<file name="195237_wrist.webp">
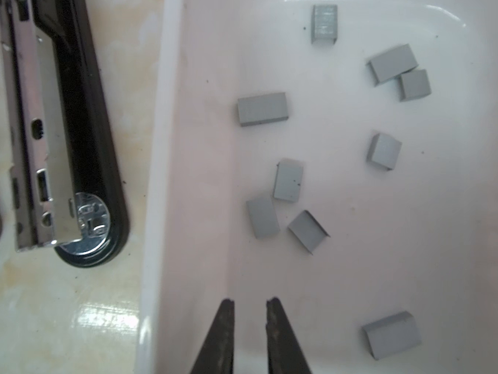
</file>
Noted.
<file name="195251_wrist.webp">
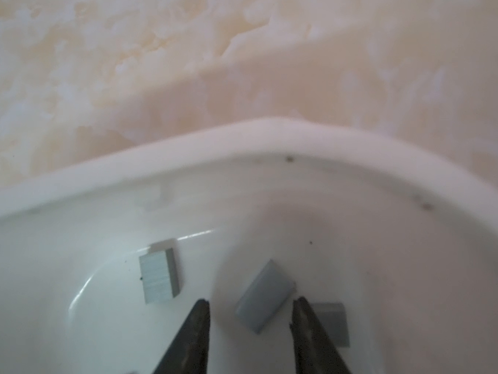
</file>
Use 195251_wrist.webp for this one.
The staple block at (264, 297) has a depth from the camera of 9.8 cm.
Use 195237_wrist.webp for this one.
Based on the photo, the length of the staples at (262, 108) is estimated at 2.6 cm.
